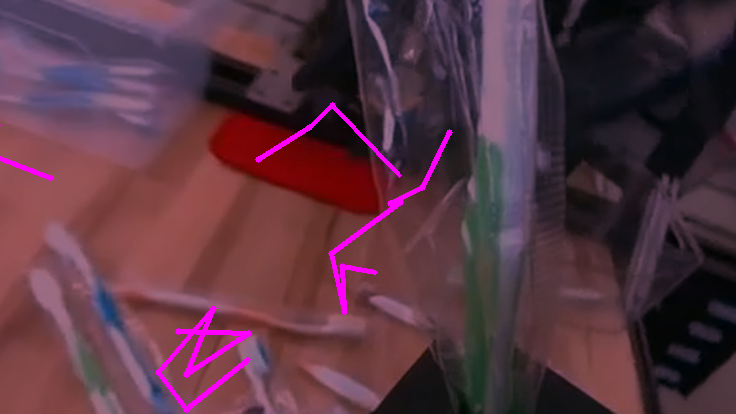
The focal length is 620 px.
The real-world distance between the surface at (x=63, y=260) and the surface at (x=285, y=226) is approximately 18.1 cm.
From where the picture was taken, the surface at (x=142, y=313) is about 45.0 cm away.
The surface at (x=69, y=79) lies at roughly 53.3 cm from the camera.
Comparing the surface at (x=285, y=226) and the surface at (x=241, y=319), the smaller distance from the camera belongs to the surface at (x=241, y=319).
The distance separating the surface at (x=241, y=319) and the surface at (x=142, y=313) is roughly 6.9 cm.
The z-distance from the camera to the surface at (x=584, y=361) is 54.1 cm.
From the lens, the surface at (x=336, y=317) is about 49.6 cm away.
